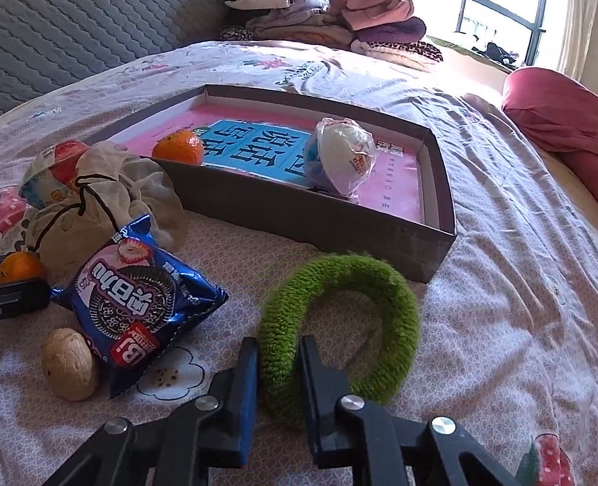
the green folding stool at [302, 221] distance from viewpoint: Can't see any green folding stool.
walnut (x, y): [69, 364]
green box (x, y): No green box in this image.
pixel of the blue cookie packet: [138, 299]
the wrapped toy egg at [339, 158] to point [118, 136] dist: 22.3 cm.
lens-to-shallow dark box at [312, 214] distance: 16.7 cm.
